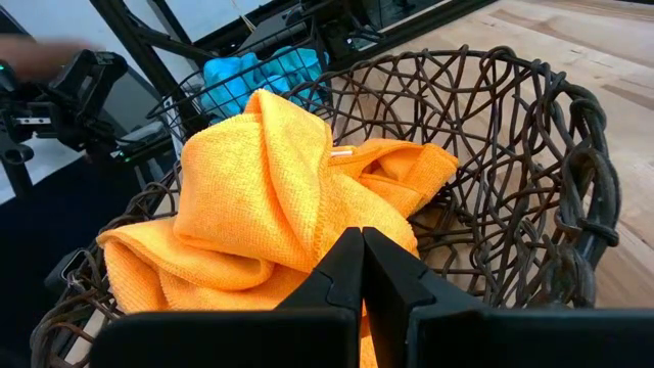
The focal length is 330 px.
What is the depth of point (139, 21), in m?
0.66
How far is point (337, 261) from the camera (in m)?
0.08
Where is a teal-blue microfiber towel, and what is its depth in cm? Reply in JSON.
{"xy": [291, 67], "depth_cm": 58.3}
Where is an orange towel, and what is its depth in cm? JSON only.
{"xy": [273, 197], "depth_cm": 15.0}
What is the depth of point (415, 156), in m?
0.27
